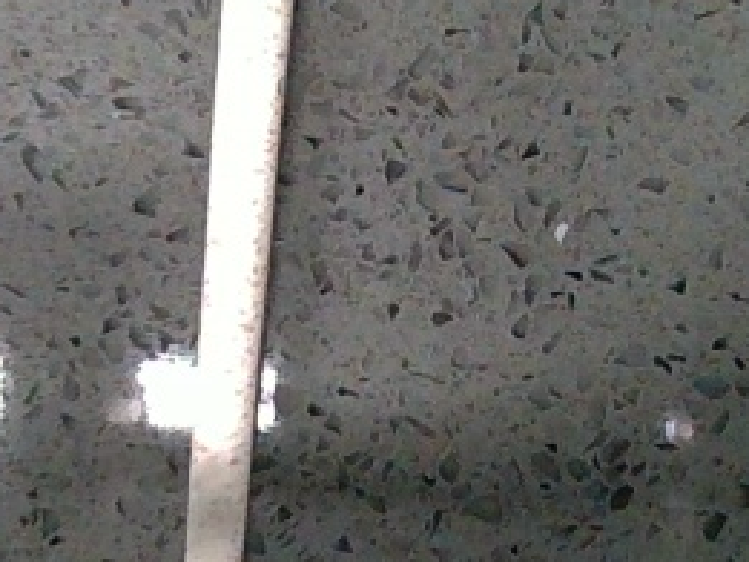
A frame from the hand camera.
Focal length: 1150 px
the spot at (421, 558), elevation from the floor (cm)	0
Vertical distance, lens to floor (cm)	12
